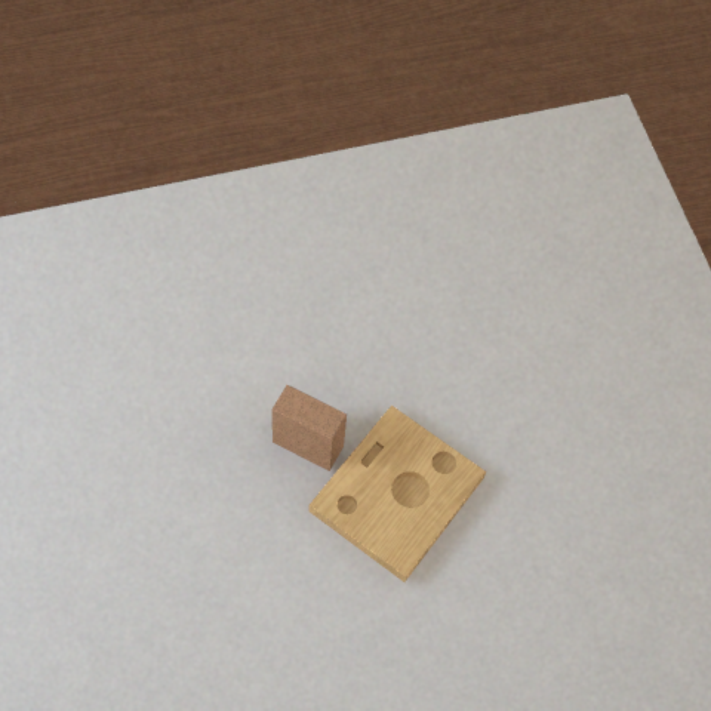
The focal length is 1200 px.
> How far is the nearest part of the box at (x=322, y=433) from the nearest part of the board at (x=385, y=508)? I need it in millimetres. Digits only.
8
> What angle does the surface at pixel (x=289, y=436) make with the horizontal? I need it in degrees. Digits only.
90
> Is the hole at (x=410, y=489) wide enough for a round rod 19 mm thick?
yes
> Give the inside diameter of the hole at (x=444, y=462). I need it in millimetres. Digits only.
20
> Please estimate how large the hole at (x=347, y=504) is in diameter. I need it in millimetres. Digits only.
16
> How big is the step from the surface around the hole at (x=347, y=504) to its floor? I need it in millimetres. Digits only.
7
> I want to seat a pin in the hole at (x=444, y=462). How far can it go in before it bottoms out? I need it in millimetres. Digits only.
8
